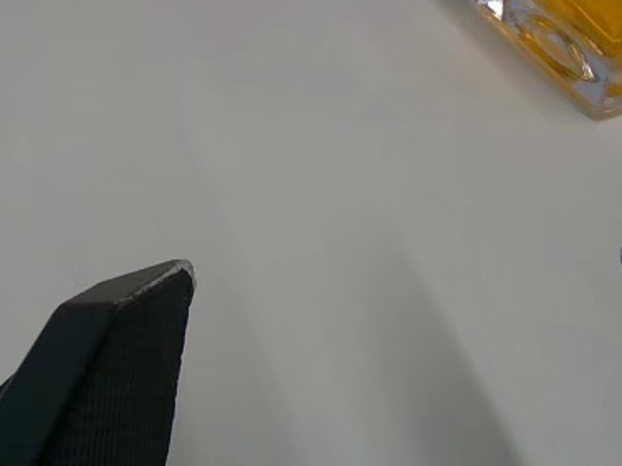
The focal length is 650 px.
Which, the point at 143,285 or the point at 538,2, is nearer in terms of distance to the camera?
the point at 143,285

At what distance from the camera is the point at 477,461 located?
145mm

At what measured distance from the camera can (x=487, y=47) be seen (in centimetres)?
25.3

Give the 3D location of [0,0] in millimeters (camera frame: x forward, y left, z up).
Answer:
(308, 145, 109)

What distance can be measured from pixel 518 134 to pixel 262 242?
0.313 feet

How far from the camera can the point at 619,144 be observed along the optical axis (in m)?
0.212

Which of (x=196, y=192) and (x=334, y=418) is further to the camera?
(x=196, y=192)

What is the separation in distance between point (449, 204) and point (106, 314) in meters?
0.142

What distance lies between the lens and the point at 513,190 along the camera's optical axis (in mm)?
201

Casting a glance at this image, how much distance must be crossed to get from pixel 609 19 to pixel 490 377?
0.124m

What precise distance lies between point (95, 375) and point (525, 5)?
0.723 feet

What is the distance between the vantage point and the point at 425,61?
0.250 m

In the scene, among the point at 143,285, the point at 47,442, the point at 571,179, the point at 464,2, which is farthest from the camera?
the point at 464,2

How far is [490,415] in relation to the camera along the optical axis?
0.499 feet

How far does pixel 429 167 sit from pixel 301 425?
96 mm

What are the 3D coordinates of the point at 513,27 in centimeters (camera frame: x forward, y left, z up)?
(24.5, -7.8, 7.9)

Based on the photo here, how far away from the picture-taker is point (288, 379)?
163 mm

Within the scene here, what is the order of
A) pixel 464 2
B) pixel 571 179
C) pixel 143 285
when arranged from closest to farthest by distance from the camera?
pixel 143 285 → pixel 571 179 → pixel 464 2

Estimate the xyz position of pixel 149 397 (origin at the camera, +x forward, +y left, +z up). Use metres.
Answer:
(0.081, 0.020, -0.020)

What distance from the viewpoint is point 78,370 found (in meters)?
0.066

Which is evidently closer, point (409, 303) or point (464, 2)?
point (409, 303)

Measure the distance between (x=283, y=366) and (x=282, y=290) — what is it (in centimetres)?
2.4

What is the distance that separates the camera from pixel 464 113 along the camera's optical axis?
22.8 centimetres
